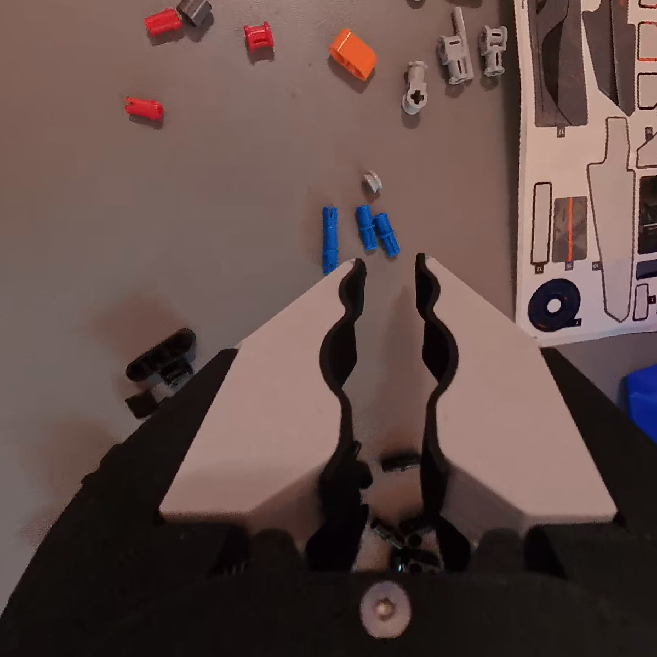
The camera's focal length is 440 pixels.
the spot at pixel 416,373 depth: 7.0 in
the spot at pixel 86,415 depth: 6.7 in
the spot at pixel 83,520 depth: 2.7 in
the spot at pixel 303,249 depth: 6.4 in
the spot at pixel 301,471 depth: 2.8 in
